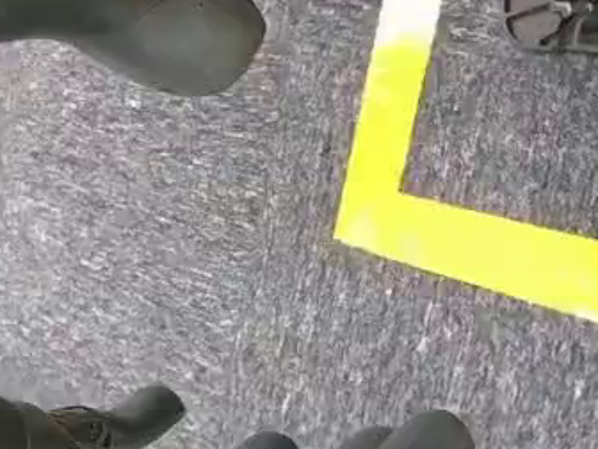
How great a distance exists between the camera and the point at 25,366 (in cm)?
104.3

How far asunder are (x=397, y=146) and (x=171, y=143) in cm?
29.9

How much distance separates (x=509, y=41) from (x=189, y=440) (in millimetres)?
528

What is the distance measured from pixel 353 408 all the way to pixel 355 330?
0.238 ft

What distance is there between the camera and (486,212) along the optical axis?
0.644 m

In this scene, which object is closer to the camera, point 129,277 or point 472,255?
point 472,255

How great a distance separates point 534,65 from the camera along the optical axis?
624mm

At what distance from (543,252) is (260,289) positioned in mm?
295

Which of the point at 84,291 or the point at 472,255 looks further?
the point at 84,291

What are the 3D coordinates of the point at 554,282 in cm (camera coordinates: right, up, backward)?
(19.7, -4.5, -60.6)

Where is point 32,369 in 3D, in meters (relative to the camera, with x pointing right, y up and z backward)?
(-0.364, -0.199, -1.030)

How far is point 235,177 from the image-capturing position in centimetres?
81.8

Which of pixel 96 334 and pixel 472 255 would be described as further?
pixel 96 334

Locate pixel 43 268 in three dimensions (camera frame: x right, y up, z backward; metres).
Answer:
(-0.346, -0.059, -1.025)

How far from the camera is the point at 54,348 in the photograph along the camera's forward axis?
1.003 metres

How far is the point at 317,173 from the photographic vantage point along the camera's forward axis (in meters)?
0.751

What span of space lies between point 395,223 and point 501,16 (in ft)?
0.638

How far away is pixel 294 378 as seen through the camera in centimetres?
75.9

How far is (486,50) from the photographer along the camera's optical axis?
2.135 ft

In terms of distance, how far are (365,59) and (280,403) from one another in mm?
345

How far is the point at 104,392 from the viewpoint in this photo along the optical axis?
0.939 m
